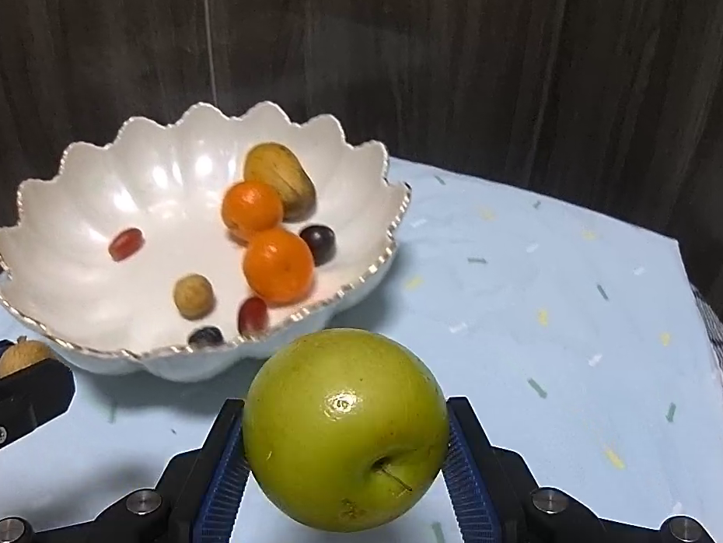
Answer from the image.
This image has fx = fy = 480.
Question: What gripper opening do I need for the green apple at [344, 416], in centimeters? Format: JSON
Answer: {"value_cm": 4.5}

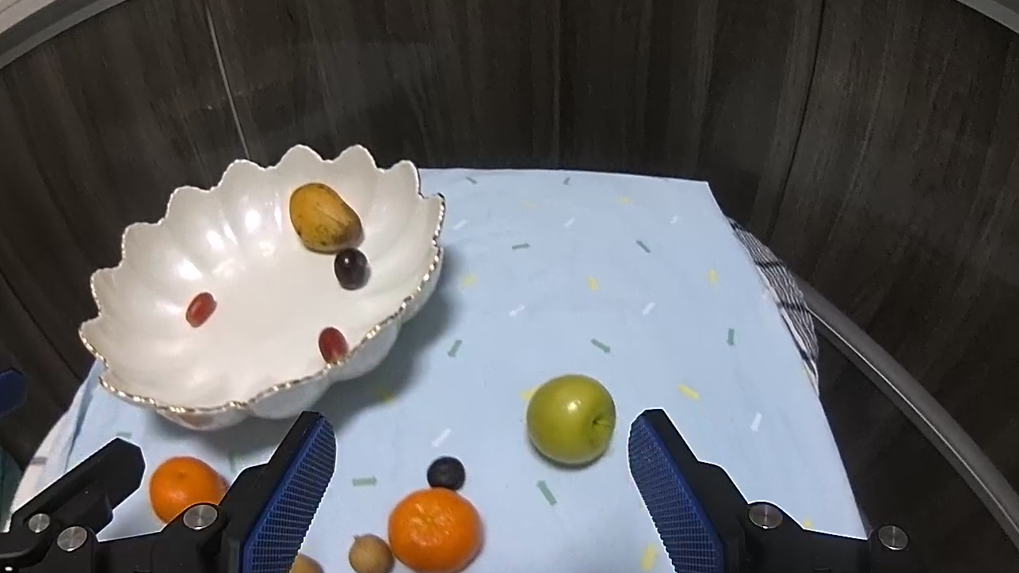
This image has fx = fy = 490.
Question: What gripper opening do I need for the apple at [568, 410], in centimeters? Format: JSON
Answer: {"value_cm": 4.6}

